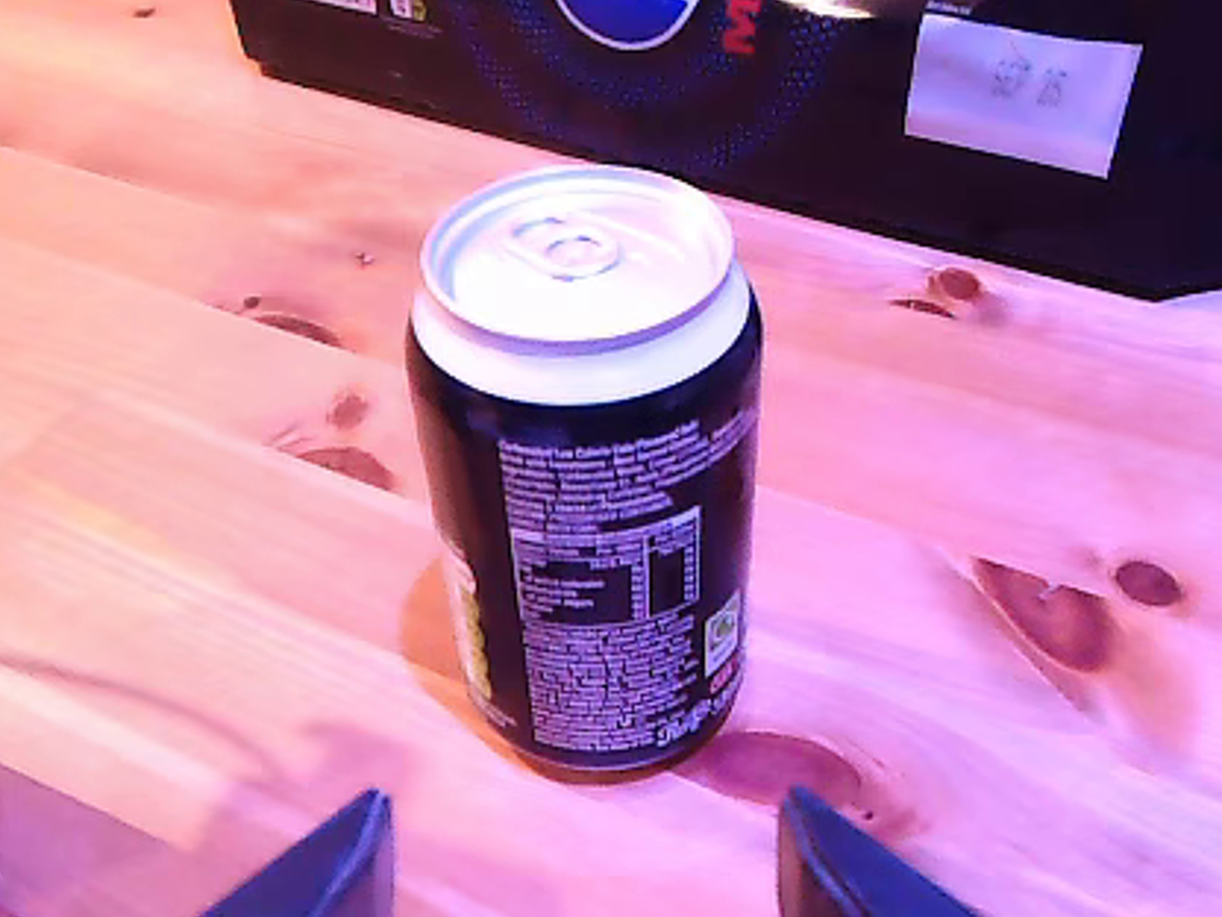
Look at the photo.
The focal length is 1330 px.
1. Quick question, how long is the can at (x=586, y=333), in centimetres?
12.1
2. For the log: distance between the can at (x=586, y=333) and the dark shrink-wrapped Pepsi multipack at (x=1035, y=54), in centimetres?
22.7
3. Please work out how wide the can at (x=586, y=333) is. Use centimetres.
5.9
